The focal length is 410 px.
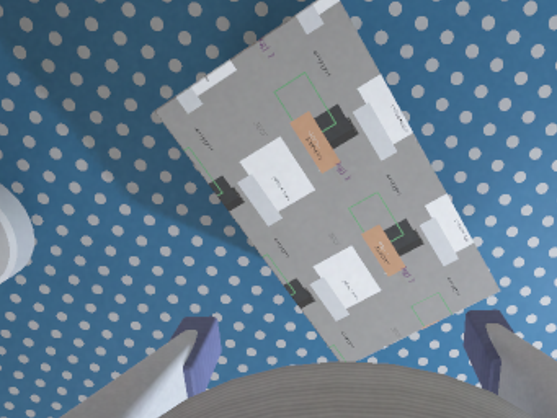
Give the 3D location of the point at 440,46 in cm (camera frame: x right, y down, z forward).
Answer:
(10.4, -10.4, 24.8)

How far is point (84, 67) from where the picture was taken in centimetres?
29.2

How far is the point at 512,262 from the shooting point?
0.948 feet

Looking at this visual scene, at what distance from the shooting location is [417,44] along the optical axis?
0.821 ft

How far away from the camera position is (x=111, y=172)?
315 millimetres

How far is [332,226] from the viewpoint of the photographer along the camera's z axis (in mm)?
214

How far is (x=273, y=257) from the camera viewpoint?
22.6cm

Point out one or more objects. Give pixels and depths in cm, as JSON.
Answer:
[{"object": "box", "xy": [330, 183], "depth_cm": 20.7}]

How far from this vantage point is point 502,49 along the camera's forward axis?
9.53 inches

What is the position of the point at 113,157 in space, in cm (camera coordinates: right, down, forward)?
(-11.1, -3.7, 31.0)

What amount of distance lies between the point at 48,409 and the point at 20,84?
27.9 centimetres

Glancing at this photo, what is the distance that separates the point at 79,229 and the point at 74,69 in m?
0.115

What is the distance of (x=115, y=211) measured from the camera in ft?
1.067
